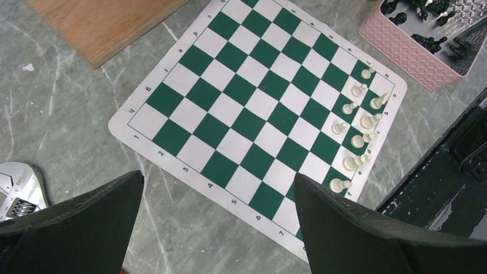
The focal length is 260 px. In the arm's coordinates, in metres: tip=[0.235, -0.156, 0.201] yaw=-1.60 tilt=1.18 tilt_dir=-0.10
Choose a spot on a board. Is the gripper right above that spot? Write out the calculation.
Board: pixel (227, 115)
Where the gripper would land: (196, 203)
Gap right in the picture ≈ 0.037 m
Gap up in the picture ≈ 0.117 m
Picture right, in the arm's axes = (cos(yaw), sin(yaw)) = (cos(-1.60), sin(-1.60)) = (-0.029, -1.000)
Picture up, in the arm's axes = (-sin(yaw), cos(yaw)) = (1.000, -0.029)
Move = gap right * picture right + gap up * picture up = 0.037 * (-0.029, -1.000) + 0.117 * (1.000, -0.029) = (0.116, -0.040) m
Goal = tip + move = (0.235, -0.156) + (0.116, -0.040) = (0.351, -0.196) m
Length of the move = sqrt(0.116^2 + (-0.040)^2) = 0.123 m
Lined up (within 0.02 m)? 0.123 >= 0.02, so no
